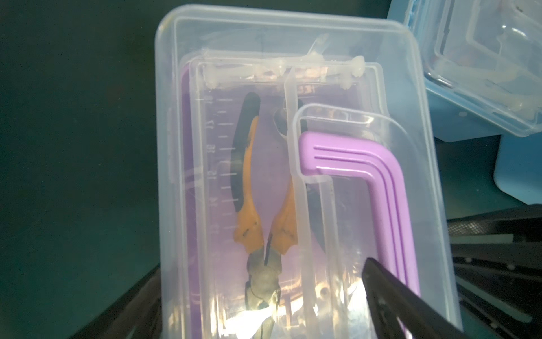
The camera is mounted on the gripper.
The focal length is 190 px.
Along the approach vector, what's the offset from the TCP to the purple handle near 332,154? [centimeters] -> 3.7 cm
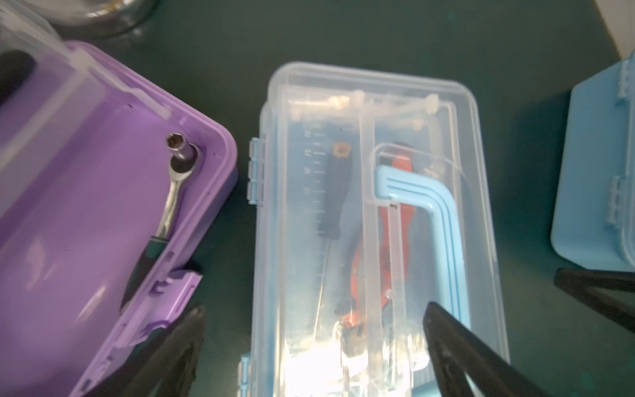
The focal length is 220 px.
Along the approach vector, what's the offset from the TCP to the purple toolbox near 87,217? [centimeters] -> 11.4 cm
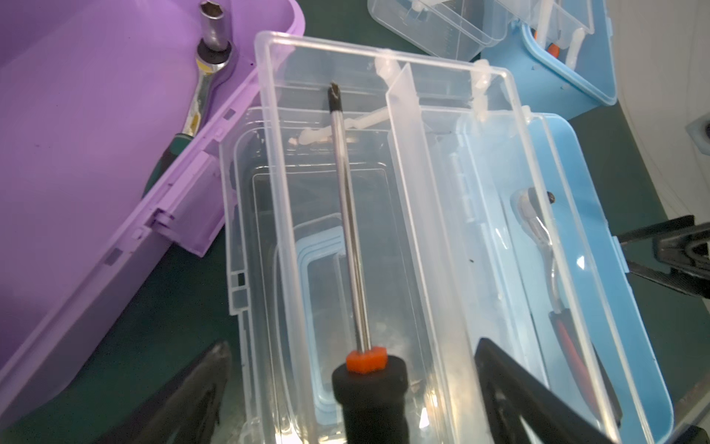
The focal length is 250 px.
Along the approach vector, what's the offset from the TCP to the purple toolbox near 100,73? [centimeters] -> 13.7 cm
